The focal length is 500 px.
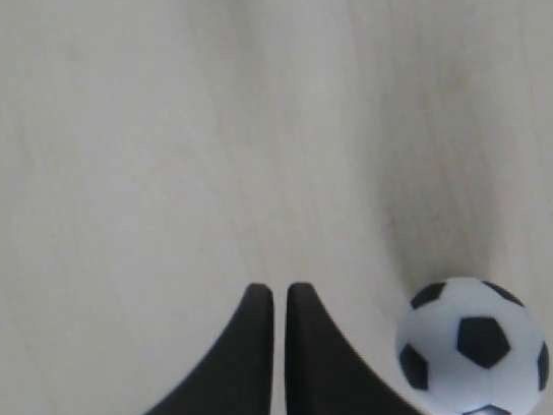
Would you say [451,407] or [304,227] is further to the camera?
[304,227]

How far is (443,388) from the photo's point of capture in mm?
112

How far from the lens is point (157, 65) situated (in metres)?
0.137

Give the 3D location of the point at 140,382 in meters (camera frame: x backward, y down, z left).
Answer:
(-0.159, 0.054, 0.042)

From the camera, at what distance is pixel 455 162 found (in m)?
0.133

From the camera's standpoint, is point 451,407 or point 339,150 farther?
point 339,150

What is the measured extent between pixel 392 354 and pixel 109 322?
0.280 ft

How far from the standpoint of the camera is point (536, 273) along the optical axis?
136 mm

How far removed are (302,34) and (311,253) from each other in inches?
2.37

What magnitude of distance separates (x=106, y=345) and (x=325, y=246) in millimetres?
75

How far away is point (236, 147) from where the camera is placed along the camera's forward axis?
13.9 cm

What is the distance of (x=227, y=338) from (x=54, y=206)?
0.280 feet

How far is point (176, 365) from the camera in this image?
0.156 meters

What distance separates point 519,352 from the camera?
109 millimetres

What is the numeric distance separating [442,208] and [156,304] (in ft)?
0.288

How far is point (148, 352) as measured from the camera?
0.514ft

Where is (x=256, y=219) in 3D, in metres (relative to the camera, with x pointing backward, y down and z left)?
(-0.143, 0.003, 0.006)

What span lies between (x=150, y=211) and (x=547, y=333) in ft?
0.380

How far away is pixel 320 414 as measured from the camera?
2.66 inches

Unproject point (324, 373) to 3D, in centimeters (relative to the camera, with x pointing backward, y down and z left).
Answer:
(-7.9, 2.6, -0.8)

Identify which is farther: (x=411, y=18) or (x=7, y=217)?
(x=7, y=217)
